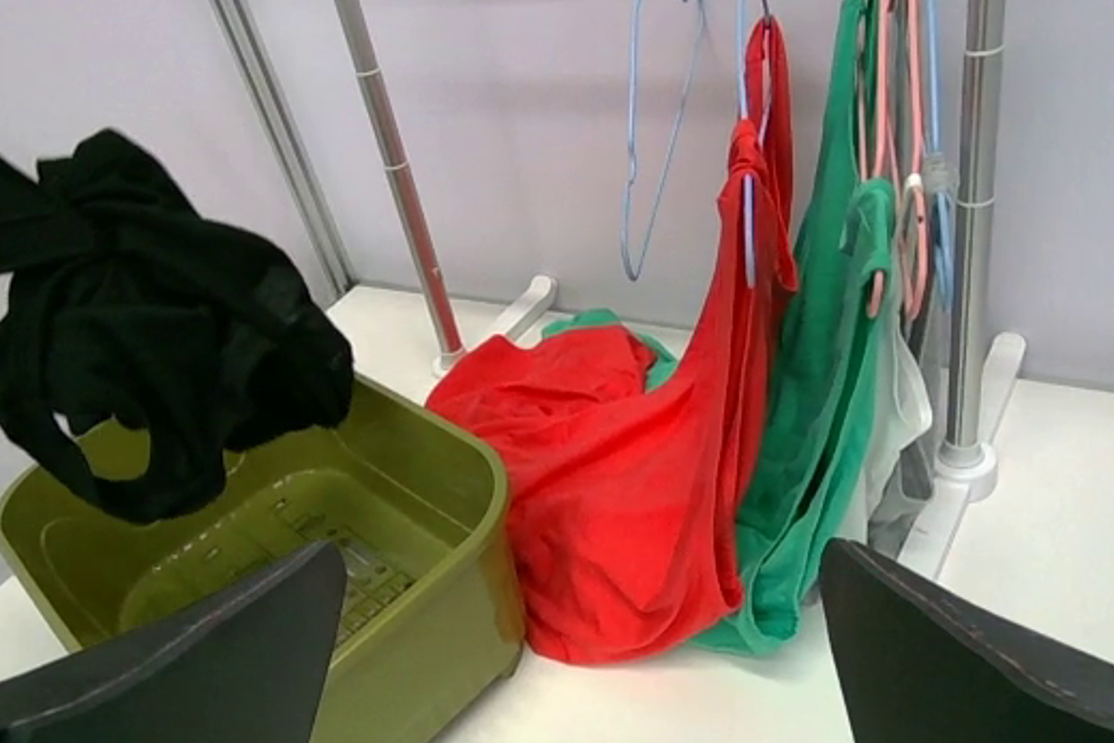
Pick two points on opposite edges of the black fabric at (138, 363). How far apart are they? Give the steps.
Physical size ≈ 17.4 cm
Opposite edges: (56, 477), (236, 229)
Size in the image = √((236 − 56)² + (477 − 229)²) = 306 px
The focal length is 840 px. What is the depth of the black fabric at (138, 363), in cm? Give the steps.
Distance = focal length × physical size / size in the image = 840 × 17.4 / 306 = 47.8 cm
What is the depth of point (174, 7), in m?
0.92
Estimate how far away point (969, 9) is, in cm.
48.1
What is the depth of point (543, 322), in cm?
100.7
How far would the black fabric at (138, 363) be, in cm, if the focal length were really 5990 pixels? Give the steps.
Distance = focal length × physical size / size in the image = 5990 × 17.4 / 306 = 340.6 cm
